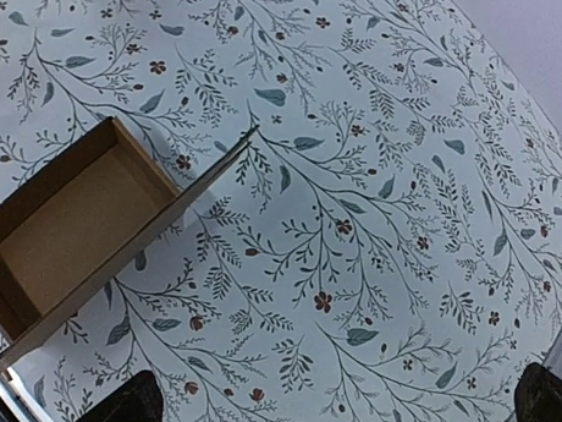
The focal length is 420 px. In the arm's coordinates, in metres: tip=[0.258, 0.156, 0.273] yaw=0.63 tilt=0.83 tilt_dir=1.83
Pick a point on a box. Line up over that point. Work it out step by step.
Box: pixel (76, 224)
Spot straight below the gripper: (223, 341)
Offset right in the image ≈ -0.134 m
Offset up in the image ≈ 0.091 m
Image right, in the arm's axes = (cos(yaw), sin(yaw)) = (cos(0.63), sin(0.63)) = (0.808, 0.589)
Image up, in the arm's axes = (-sin(yaw), cos(yaw)) = (-0.589, 0.808)
Move = offset right × image right + offset up × image up = -0.134 × (0.808, 0.589) + 0.091 × (-0.589, 0.808) = (-0.162, -0.005) m
New position = tip + move = (0.258, 0.156) + (-0.162, -0.005) = (0.096, 0.151) m
Distance to move = √((-0.162)² + (-0.005)²) = 0.162 m
Lined up already (within 0.02 m)? 0.162 ≥ 0.02, so no
